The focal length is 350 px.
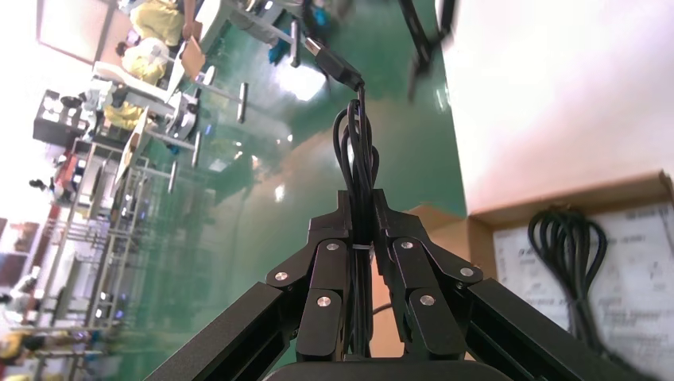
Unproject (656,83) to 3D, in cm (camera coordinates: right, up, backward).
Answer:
(30.5, 10.7, -32.9)

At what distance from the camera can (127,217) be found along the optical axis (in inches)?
118.16

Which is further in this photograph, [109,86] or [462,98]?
[109,86]

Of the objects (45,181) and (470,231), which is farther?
(45,181)

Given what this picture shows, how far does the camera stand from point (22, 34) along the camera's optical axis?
9.433 ft

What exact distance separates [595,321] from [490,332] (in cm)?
30.1

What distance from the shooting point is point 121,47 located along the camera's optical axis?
3.176m

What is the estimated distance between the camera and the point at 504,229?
40.0 centimetres

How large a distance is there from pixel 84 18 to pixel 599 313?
406.1cm

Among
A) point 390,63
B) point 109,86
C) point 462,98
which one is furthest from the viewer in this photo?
point 109,86

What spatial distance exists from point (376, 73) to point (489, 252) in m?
1.438

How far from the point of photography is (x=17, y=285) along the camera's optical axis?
101.98 inches

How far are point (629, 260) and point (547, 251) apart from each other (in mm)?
65

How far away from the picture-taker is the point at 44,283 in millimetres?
2598

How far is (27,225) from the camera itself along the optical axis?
2.755 metres

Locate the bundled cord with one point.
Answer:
(359, 151)

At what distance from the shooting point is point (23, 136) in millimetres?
2832

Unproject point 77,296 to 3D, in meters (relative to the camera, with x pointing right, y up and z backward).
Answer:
(-2.062, -0.806, -2.711)
